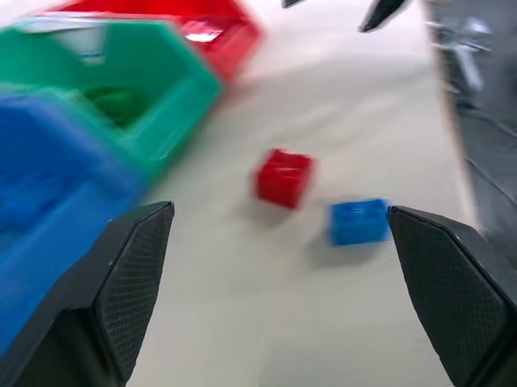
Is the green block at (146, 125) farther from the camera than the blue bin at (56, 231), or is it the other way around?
green block
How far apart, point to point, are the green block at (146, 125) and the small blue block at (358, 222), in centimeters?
14.0
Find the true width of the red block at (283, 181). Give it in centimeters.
3.3
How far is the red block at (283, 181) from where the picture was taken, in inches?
7.7
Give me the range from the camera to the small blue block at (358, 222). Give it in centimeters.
17.1
